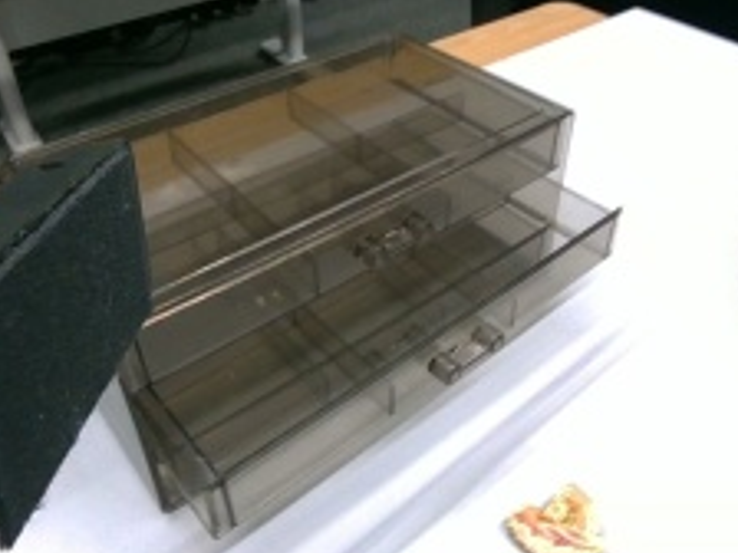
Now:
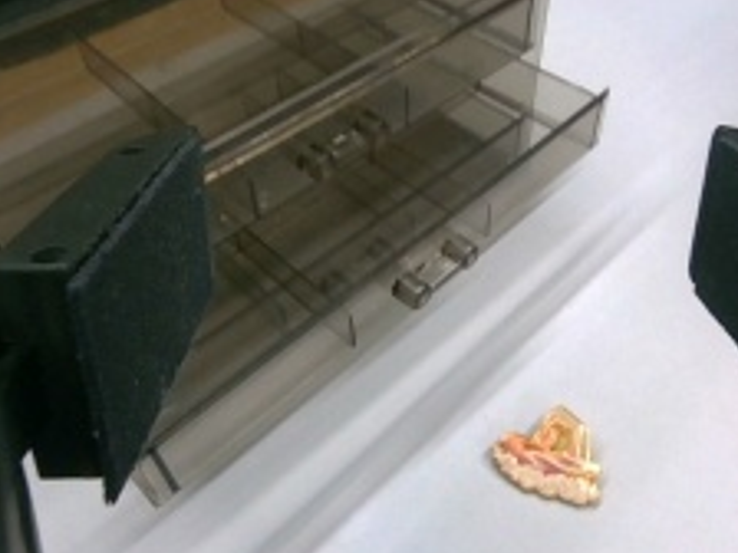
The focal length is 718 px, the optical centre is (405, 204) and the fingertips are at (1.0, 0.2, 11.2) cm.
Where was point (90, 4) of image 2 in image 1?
[185, 108]
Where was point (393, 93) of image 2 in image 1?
[437, 199]
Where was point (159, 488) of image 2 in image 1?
[222, 521]
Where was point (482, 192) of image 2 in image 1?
[508, 288]
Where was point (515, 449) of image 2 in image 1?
[529, 520]
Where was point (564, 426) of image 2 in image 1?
[574, 501]
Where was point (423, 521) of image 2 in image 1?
out of view
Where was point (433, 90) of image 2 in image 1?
[469, 200]
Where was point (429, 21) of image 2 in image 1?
[470, 140]
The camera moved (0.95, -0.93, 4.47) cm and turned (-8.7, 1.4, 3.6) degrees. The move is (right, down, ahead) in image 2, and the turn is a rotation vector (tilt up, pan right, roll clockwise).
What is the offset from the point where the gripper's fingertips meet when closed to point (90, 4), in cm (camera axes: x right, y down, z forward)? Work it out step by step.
Match in image 1: (185, 108)
Lens distortion: small
With the camera's turn undone = (185, 108) rotated by (8.7, -1.4, -3.6) degrees = (149, 8)
Shift in x = 149 - 90 = 59 px
Pixels from centre = 149 - 405 = -256 px
Depth = (focal length × move right - pixels from centre × move ahead) / shift = (718 × 0.95 - (-256) × 4.47) / 59 = (682.1 - (-1144.32)) / 59 = 1826.42 / 59 = 31.0 cm
Right of the camera = (x - centre x) × depth / focal length = (90 - 405) × 31.0 / 718 = -13.6 cm
Down from the camera = (y - centre y) × depth / focal length = (4 - 204) × 31.0 / 718 = -8.6 cm
From the fingertips = (right, down, depth) - fingertips = (-13.6, -8.6, 31.0) - (1.0, 0.2, 11.2) = (-14.6, -8.8, 19.8) cm
If I closed now, would that point be between the fingertips? no
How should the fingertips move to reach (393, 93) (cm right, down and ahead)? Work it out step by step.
Match in image 1: (437, 199)
Lens distortion: small
With the camera's turn undone = (437, 199) rotated by (8.7, -1.4, -3.6) degrees = (416, 88)
Shift in x = 416 - 393 = 23 px
Pixels from centre = 416 - 405 = 11 px
Depth = (focal length × move right - pixels from centre × move ahead) / shift = (718 × 0.95 - 11 × 4.47) / 23 = (682.1 - 49.17) / 23 = 632.93 / 23 = 27.5 cm
Right of the camera = (x - centre x) × depth / focal length = (393 - 405) × 27.5 / 718 = -0.5 cm
Down from the camera = (y - centre y) × depth / focal length = (93 - 204) × 27.5 / 718 = -4.3 cm
From the fingertips = (right, down, depth) - fingertips = (-0.5, -4.3, 27.5) - (1.0, 0.2, 11.2) = (-1.5, -4.5, 16.3) cm
If I closed now, would that point be between the fingertips? no
